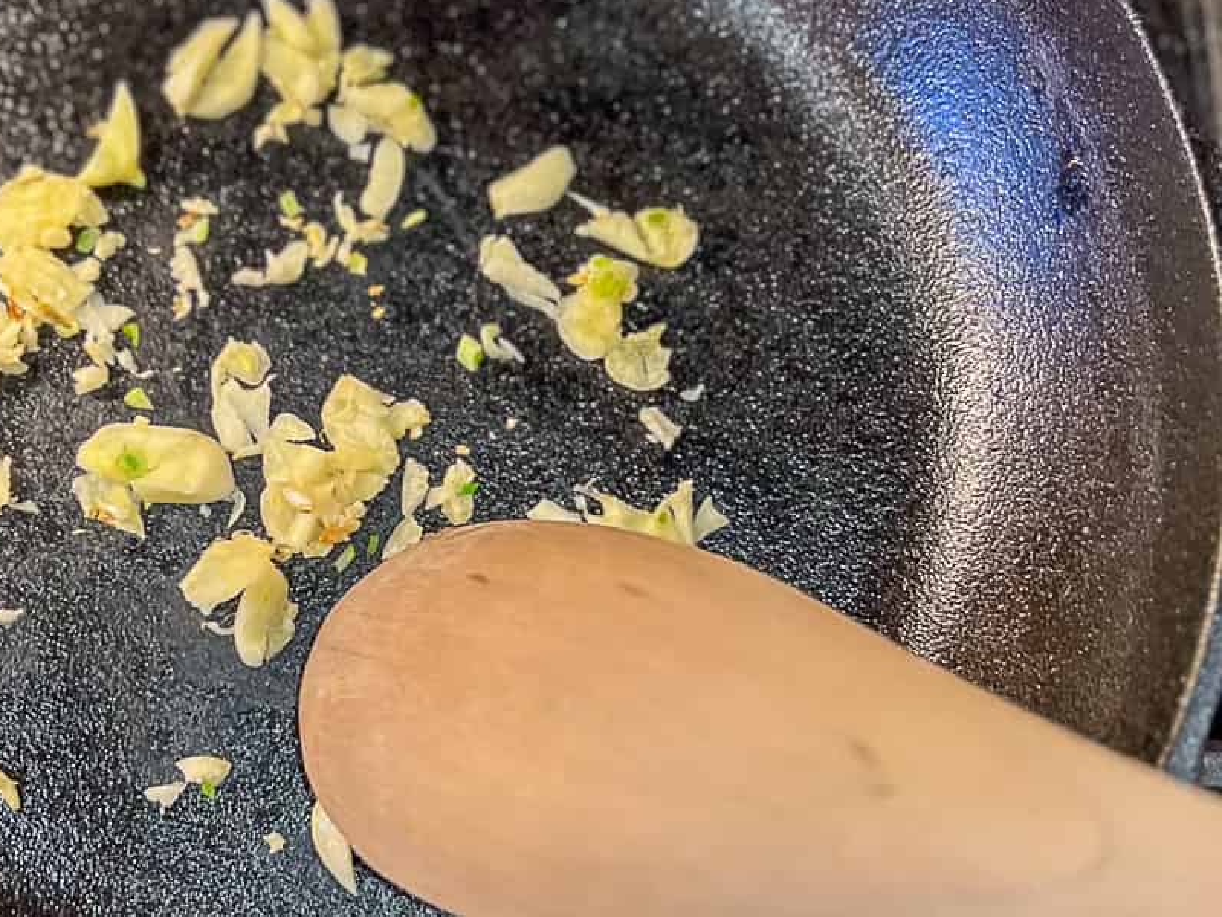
How far off is pixel 208,72 from whoever took this picture?
Answer:
Around 14.7 in.
What distance is the minced garlic at 158,463 from the camera at?
Answer:
Around 14.0 in.
Tell me the distance from the viewpoint to pixel 43,709.
Answer:
Around 13.8 in.
What's the distance from my viewpoint to pixel 255,844?
Answer:
Around 13.6 in.
From the viewpoint of this shot, is pixel 793,419 under 20 in away? Answer yes or no.
Answer:
Yes.
